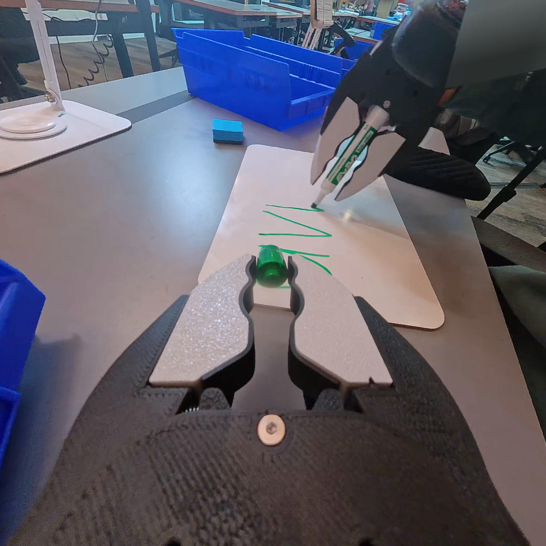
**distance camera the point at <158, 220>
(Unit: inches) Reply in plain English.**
10 inches from the camera.

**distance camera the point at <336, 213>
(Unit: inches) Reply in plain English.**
It's about 12 inches away.

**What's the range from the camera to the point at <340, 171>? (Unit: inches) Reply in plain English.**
Estimated at 10 inches.

